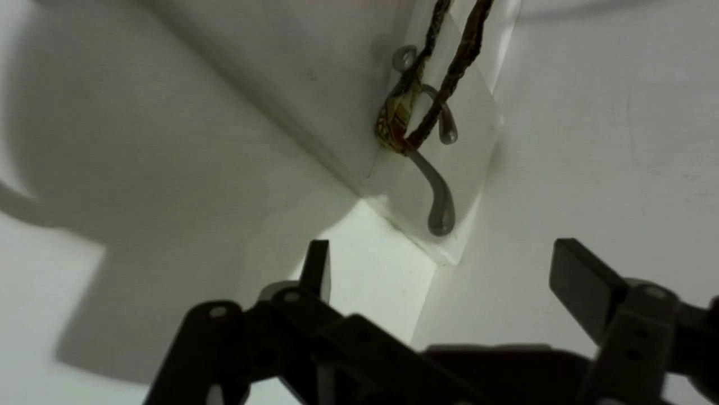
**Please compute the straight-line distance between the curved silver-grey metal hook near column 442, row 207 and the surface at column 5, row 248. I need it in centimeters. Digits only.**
15.3

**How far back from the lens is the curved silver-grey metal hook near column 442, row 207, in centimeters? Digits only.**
17.8

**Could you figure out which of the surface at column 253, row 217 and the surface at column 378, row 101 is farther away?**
surface at column 378, row 101

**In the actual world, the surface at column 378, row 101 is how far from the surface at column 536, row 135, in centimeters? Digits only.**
15.7

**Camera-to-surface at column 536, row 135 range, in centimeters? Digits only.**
31.7

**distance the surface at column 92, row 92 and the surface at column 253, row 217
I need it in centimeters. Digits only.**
7.8

